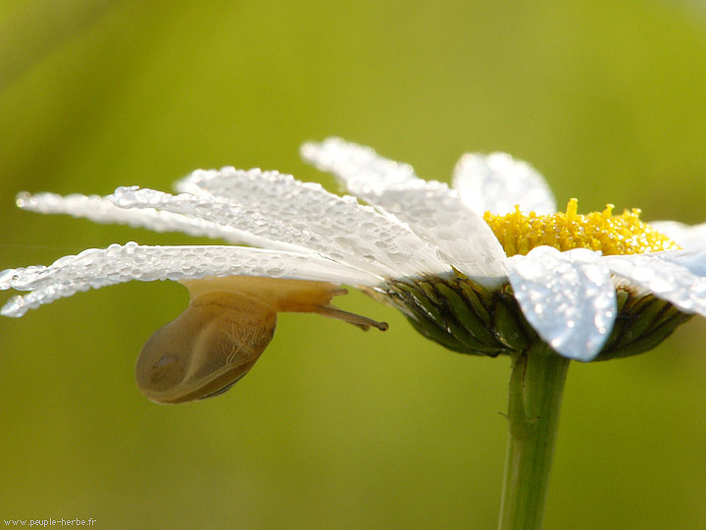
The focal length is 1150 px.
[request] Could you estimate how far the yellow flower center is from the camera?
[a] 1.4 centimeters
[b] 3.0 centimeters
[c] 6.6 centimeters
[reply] c
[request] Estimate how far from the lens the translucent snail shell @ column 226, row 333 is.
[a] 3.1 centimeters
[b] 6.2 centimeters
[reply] b
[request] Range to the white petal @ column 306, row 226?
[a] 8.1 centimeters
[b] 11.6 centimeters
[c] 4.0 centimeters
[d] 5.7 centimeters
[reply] d
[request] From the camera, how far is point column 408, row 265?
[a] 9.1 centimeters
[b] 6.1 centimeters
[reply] b
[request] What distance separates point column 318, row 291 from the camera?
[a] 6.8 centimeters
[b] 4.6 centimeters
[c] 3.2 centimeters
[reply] a
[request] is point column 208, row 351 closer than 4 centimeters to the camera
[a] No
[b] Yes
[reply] a
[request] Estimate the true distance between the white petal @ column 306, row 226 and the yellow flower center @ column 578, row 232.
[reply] 1.8 centimeters
